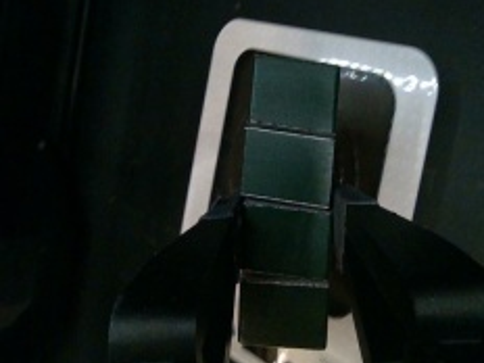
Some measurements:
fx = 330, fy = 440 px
- Exceeds 1.4 centimetres in width: the sushi roll? Reply YES or NO.
- YES
